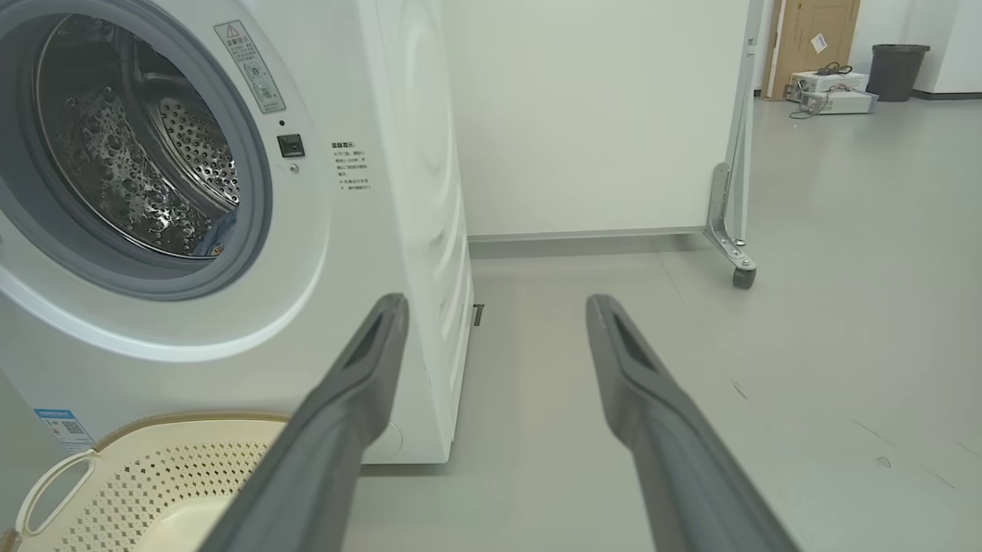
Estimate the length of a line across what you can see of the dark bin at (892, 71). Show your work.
Physical size: about 24.7 cm
Edges: (870, 68), (916, 75)
Size in the image = sqrt((916 - 870)^2 + (75 - 68)^2) = 47 px
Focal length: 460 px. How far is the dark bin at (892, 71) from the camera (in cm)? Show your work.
Distance = focal length * physical size / size in the image = 460 * 24.7 / 47 = 241.7 cm
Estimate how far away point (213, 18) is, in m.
0.361
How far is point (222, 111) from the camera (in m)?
0.394
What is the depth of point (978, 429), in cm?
58.4
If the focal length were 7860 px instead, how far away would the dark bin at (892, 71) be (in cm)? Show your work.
Distance = focal length * physical size / size in the image = 7860 * 24.7 / 47 = 4130.7 cm
